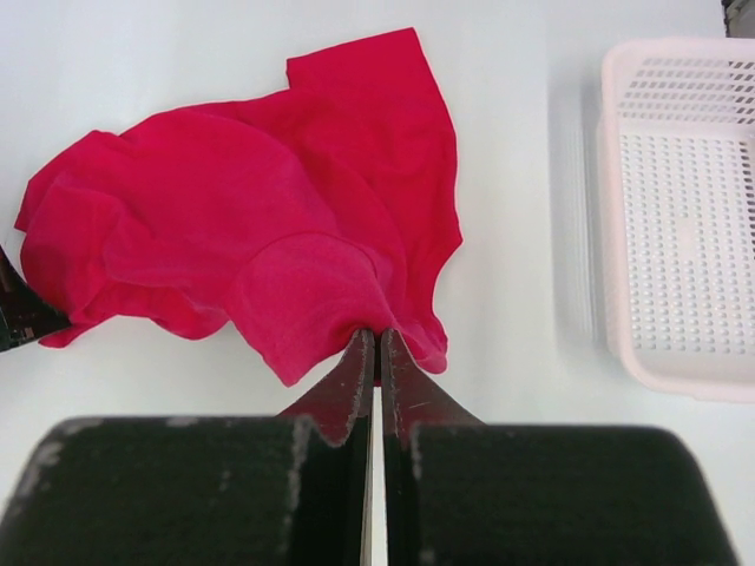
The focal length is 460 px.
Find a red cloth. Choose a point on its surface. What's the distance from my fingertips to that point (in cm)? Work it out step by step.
Where the fingertips would meet: at (379, 339), depth ≈ 14.9 cm
Red cloth: at (289, 212), depth ≈ 46.8 cm
Forward = object depth - fingertip depth = 46.8 - 14.9 = 31.9 cm
Right of the fingertips ≈ -9.3 cm
Down from the fingertips ≈ -9.2 cm
Straight-line distance = √(forward² + right² + down²) = √(31.9² + (-9.3)² + (-9.2)²) = 34.5 cm
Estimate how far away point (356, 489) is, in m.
0.054
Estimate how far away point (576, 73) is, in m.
0.562
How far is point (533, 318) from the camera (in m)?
0.497
